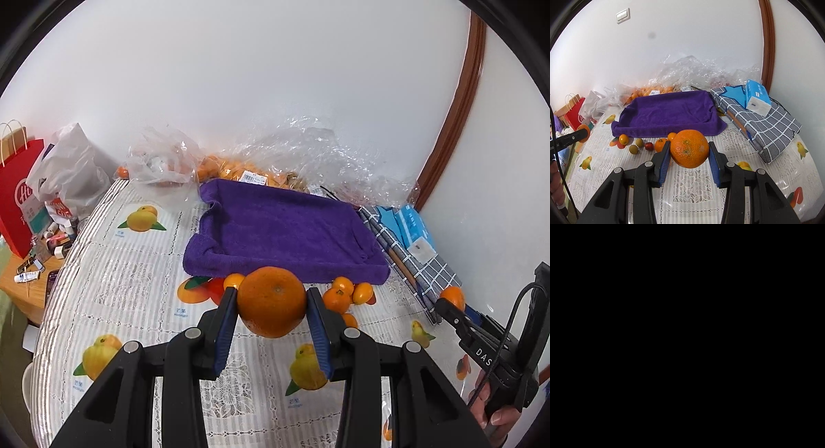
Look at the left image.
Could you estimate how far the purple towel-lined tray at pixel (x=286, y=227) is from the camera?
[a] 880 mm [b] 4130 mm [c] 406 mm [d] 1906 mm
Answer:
[c]
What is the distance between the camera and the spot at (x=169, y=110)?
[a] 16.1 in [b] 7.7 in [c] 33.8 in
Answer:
[a]
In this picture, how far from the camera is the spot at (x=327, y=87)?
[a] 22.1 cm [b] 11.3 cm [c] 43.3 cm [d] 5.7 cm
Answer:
[c]
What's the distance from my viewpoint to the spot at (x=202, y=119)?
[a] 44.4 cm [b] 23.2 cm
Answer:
[a]
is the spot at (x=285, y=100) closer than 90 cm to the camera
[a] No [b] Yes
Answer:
[b]
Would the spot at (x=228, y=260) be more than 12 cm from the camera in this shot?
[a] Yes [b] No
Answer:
[a]
